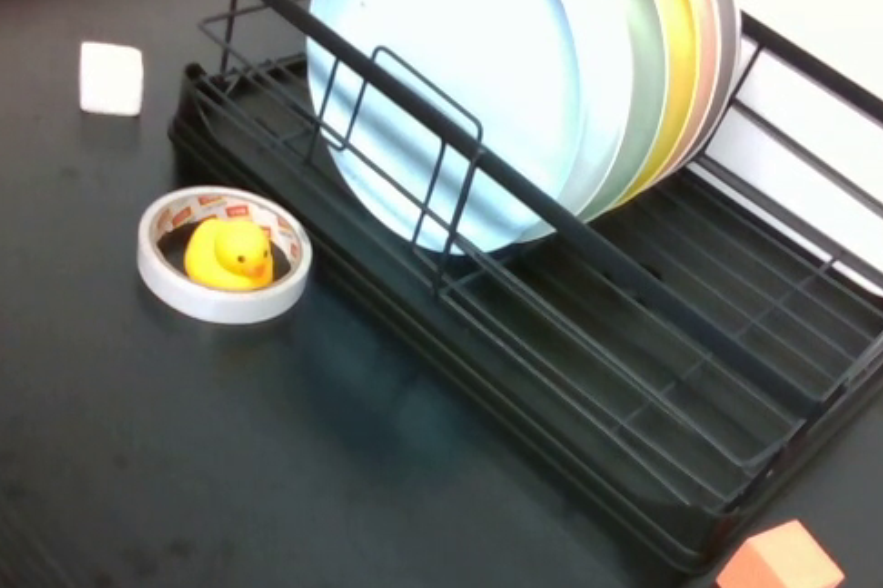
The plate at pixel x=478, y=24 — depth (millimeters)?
576
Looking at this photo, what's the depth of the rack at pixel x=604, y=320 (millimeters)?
656
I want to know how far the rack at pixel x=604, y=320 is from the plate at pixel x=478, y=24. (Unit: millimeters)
184
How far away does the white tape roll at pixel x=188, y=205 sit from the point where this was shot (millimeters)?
611
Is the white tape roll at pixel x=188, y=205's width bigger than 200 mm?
No.
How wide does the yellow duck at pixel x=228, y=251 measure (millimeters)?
45
